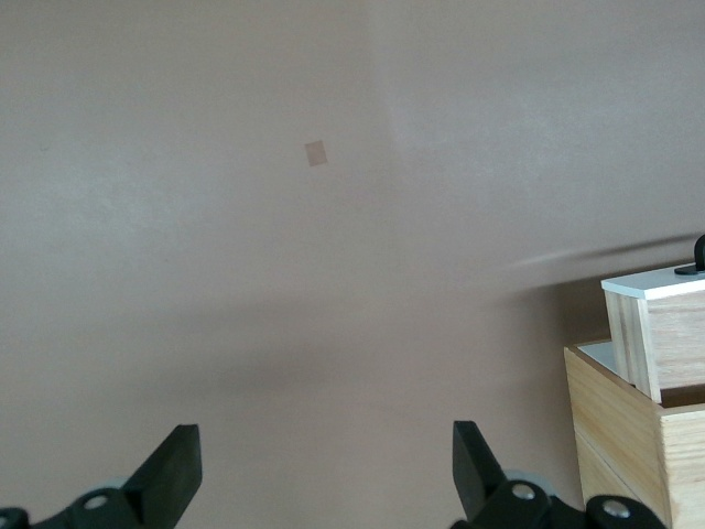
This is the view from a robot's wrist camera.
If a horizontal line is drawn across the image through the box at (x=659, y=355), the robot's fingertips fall below it.
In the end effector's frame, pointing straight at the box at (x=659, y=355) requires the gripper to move down.
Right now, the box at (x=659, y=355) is 41.2 centimetres from the gripper tips.
